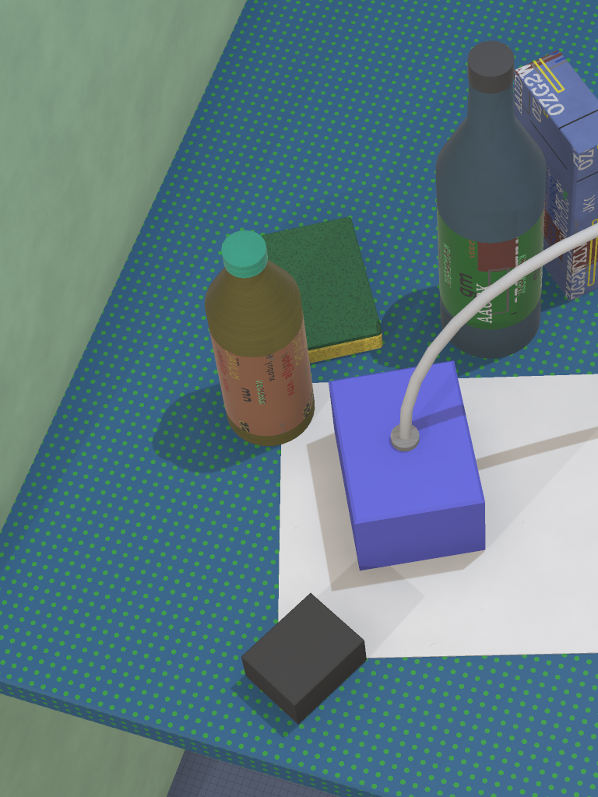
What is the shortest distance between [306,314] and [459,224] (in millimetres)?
181

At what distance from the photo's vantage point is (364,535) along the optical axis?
4.876 ft

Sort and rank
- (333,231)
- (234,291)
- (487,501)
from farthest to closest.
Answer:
(333,231), (487,501), (234,291)

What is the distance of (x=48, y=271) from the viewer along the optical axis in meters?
1.534

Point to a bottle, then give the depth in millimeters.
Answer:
[259, 344], 1473 millimeters

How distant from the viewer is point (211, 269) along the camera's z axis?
168.0 centimetres

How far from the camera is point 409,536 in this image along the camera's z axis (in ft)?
4.912

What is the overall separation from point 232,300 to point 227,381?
9.4 centimetres

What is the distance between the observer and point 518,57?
1.768 metres

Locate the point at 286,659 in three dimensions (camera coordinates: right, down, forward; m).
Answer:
(-0.009, 0.178, 1.463)

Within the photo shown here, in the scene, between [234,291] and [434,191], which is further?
[434,191]

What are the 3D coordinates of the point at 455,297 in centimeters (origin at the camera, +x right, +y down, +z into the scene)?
(11.5, -7.4, 156.7)

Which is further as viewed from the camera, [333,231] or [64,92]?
[333,231]

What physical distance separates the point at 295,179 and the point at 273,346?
277mm

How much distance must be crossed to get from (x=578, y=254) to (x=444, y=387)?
15.9 centimetres

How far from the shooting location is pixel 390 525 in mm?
1479

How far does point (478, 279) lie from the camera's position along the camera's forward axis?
5.021 feet

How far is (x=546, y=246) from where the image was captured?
5.352 ft
